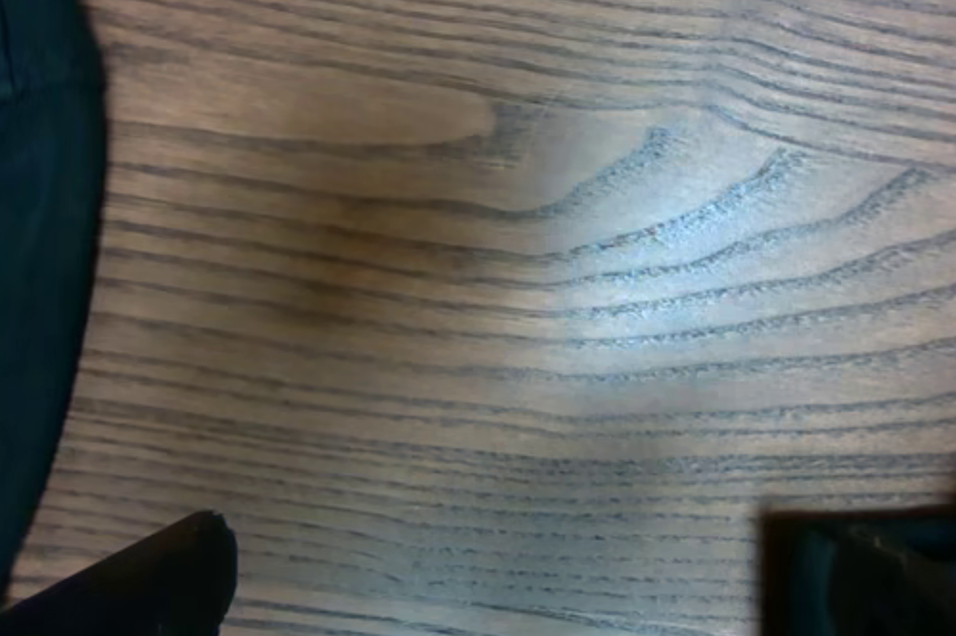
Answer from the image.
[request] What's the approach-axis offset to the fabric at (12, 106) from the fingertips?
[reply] 67 mm
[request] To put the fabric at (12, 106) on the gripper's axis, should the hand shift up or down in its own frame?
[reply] up
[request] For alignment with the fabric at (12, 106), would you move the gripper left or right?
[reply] left
